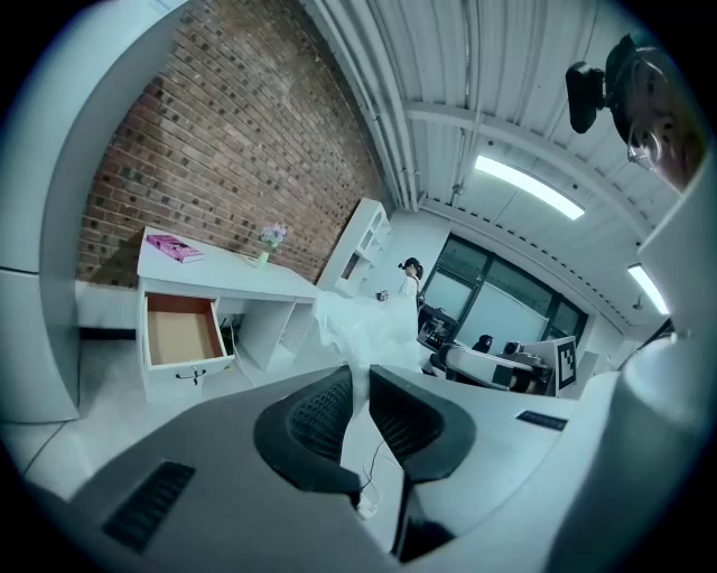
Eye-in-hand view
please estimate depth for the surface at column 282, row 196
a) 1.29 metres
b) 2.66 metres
a)
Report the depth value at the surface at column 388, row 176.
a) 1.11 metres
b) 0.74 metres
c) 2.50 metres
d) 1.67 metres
c)
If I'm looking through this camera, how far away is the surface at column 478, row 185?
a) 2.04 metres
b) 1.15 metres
a)
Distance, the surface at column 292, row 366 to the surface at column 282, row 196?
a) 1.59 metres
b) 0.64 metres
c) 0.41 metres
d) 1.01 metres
a)
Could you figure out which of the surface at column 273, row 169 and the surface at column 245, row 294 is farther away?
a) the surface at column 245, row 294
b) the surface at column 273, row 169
b)
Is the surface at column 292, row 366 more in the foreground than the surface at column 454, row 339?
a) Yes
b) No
a)
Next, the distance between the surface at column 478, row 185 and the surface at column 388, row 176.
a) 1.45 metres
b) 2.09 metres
a)
